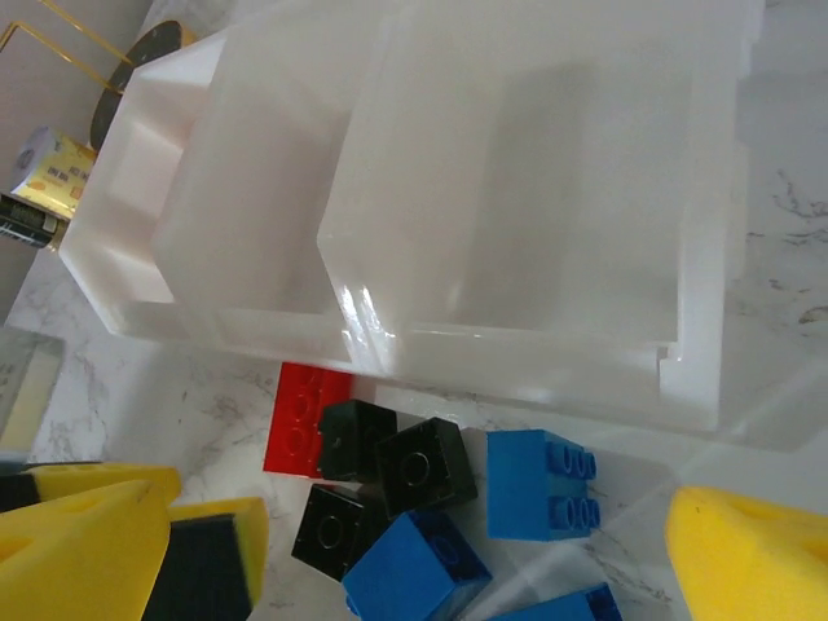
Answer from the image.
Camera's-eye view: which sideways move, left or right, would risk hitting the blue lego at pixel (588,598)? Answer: right
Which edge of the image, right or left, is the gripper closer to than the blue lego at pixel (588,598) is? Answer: left
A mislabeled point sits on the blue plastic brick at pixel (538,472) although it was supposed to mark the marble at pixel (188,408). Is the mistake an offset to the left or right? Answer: right
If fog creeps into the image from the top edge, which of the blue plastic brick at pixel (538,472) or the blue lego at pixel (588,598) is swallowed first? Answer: the blue plastic brick
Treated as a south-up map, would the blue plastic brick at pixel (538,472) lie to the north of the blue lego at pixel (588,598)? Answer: no
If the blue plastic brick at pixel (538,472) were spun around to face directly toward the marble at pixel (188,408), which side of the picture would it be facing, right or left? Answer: left
